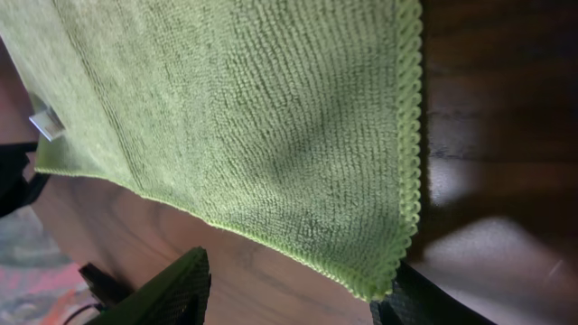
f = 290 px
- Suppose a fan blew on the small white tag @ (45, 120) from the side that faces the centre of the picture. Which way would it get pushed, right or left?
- left
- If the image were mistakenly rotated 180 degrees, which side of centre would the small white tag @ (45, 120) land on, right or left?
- right
